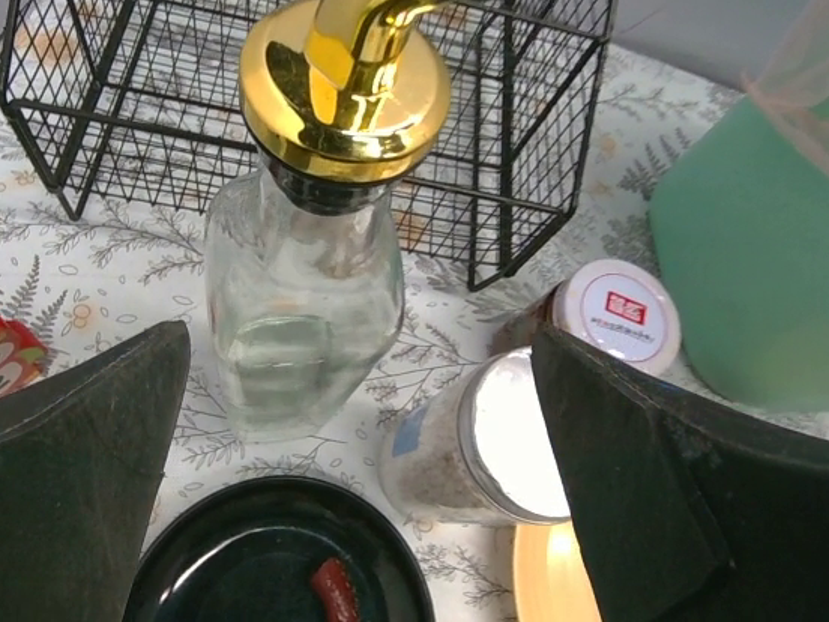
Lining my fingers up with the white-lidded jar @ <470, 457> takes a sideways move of 3.5 cm to the right.
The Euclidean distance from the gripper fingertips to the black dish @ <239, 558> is 19.6 cm.
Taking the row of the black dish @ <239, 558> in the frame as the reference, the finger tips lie above it.
